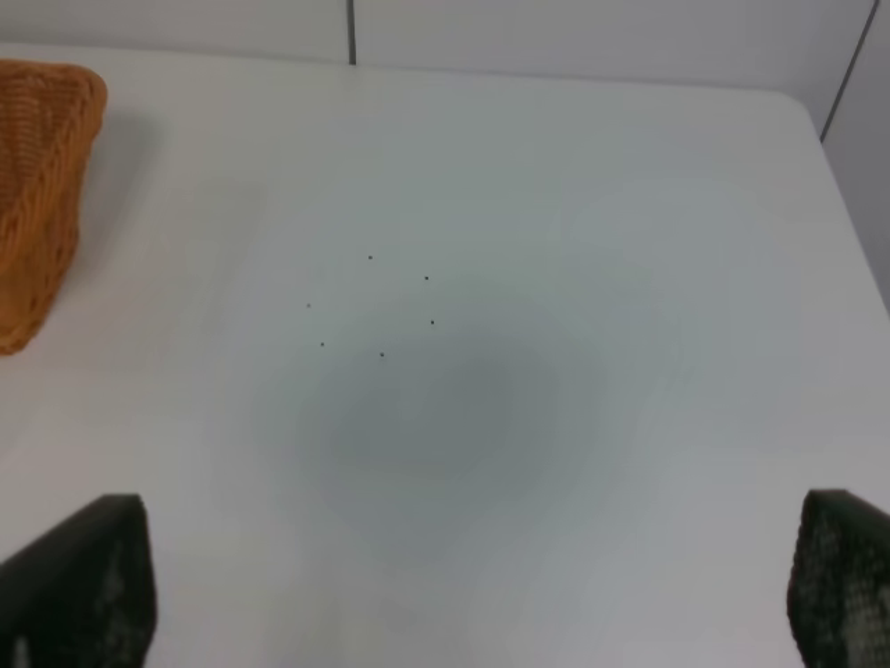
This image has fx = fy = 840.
What's the camera's distance to the basket near (35, 195)? Roughly is fine. Don't use digits.
Forty-four centimetres.
In the left-right direction, how far is the basket near (35, 195) from the fingers? Roughly is fine. Don't use digits.
Twenty-one centimetres left.
